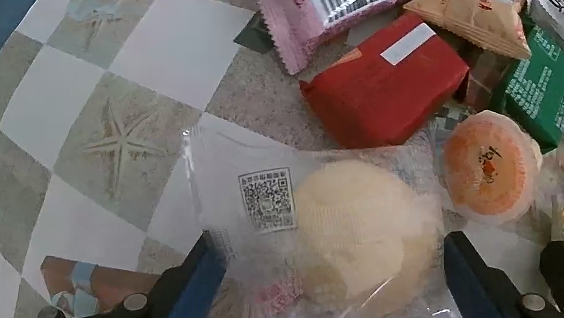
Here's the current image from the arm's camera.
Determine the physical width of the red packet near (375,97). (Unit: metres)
0.043
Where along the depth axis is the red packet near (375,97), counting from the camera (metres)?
0.126
